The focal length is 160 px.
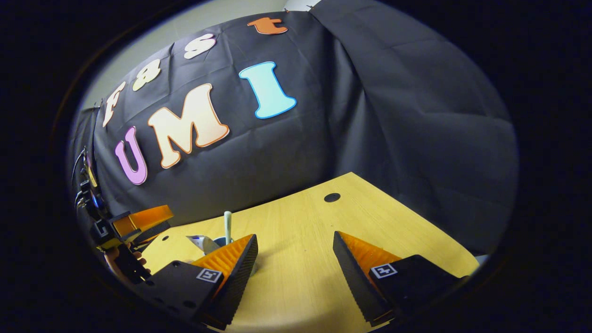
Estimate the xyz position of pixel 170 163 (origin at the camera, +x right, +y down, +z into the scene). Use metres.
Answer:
(-0.586, -0.022, 0.526)

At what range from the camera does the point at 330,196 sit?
45.2 cm

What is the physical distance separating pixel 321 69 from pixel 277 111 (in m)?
0.307

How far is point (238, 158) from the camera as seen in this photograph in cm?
57.3

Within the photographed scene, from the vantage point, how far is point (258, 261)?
10.03 inches

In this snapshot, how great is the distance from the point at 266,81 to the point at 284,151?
1.157 ft

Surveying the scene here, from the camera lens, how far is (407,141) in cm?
47.9

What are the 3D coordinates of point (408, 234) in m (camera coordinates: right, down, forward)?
(0.207, 0.137, 0.190)

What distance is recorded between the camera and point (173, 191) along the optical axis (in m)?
0.558

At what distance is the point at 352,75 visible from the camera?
1.750ft

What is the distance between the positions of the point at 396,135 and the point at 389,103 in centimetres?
15.6

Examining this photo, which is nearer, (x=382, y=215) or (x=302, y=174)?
(x=382, y=215)

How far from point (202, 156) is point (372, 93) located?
78.9 cm

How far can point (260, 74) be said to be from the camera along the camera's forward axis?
0.520 metres

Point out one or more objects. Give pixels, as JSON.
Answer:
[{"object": "toothbrush", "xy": [227, 225]}]

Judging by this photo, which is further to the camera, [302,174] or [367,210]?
[302,174]

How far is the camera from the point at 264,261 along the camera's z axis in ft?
0.821

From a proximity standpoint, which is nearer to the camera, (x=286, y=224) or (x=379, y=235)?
(x=379, y=235)
